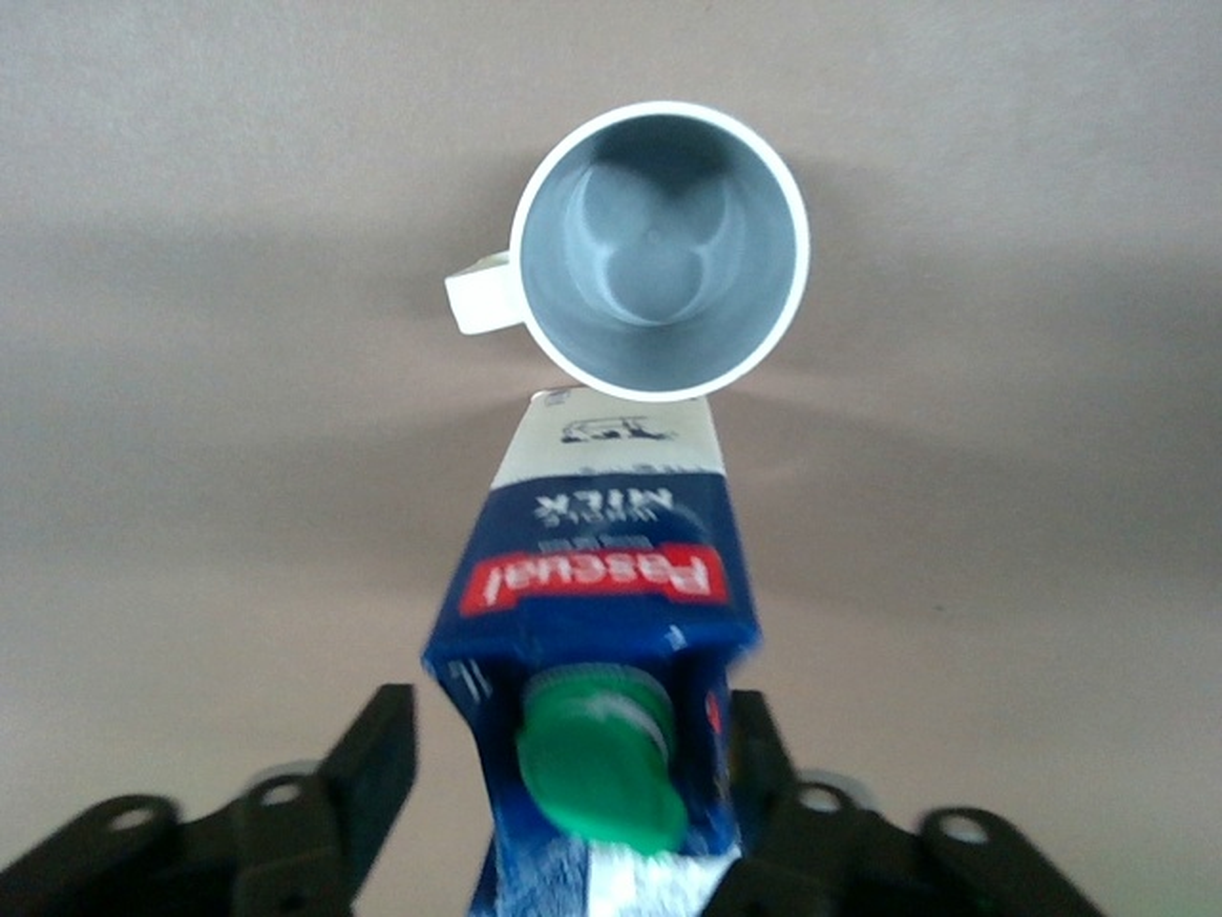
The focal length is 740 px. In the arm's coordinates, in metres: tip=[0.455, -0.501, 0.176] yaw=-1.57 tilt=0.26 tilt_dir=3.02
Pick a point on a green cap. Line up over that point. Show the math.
Green cap: pixel (596, 740)
Spot straight below the gripper: (570, 746)
Offset right in the image ≈ 0.008 m
Offset up in the image ≈ 0.021 m
Image right, in the arm's axes = (cos(yaw), sin(yaw)) = (cos(-1.57), sin(-1.57)) = (0.001, -1.000)
Image up, in the arm's axes = (-sin(yaw), cos(yaw)) = (1.000, 0.001)
Move = offset right × image right + offset up × image up = 0.008 × (0.001, -1.000) + 0.021 × (1.000, 0.001) = (0.021, -0.008) m
Target = tip + move = (0.455, -0.501) + (0.021, -0.008) = (0.476, -0.509) m
Distance to move = √(0.021² + (-0.008)²) = 0.022 m
Lined up to begin with (within 0.02 m)? 0.022 ≥ 0.02, so no
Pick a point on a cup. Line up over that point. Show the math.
Cup: pixel (655, 266)
Spot straight below the gripper: (570, 746)
Offset right in the image ≈ 0.023 m
Offset up in the image ≈ 0.089 m
Image right, in the arm's axes = (cos(yaw), sin(yaw)) = (cos(-1.57), sin(-1.57)) = (0.001, -1.000)
Image up, in the arm's axes = (-sin(yaw), cos(yaw)) = (1.000, 0.001)
Move = offset right × image right + offset up × image up = 0.023 × (0.001, -1.000) + 0.089 × (1.000, 0.001) = (0.089, -0.023) m
Target = tip + move = (0.455, -0.501) + (0.089, -0.023) = (0.544, -0.524) m
Distance to move = √(0.089² + (-0.023)²) = 0.092 m
Lined up to begin with (within 0.02 m)? 0.092 ≥ 0.02, so no
